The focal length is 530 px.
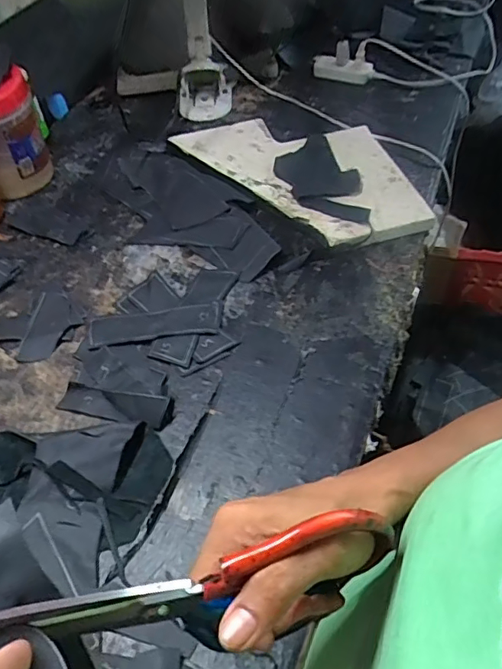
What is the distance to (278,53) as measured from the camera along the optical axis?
94.4 centimetres

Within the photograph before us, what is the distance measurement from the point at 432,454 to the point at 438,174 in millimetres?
523

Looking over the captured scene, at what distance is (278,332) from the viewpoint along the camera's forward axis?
562 mm

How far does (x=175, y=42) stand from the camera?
824mm

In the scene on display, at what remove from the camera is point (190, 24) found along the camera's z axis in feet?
2.596

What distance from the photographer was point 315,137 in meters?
0.757

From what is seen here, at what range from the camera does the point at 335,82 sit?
2.877 ft

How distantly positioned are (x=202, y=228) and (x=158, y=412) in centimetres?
27.1

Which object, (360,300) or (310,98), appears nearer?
(360,300)

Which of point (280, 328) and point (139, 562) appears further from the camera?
point (280, 328)

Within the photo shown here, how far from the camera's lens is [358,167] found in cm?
69.5

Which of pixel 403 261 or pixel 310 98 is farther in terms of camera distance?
pixel 310 98

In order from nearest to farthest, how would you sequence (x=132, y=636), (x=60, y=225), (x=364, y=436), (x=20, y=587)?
(x=20, y=587) → (x=132, y=636) → (x=364, y=436) → (x=60, y=225)

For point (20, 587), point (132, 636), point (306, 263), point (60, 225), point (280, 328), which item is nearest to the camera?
point (20, 587)

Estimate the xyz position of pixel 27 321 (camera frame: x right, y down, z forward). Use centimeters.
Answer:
(-24.7, -1.4, 58.7)

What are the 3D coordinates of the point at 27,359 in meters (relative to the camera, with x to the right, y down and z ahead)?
(-0.235, 0.026, 0.558)

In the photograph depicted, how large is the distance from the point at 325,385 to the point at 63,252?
37.6cm

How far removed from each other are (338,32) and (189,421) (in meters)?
0.684

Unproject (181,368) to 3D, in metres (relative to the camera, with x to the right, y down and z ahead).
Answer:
(-0.070, 0.034, 0.535)

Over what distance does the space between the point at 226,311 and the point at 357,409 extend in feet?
0.602

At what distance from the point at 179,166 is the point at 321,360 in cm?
37.2

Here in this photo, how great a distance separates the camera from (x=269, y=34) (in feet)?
2.874

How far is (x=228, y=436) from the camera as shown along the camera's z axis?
1.595ft
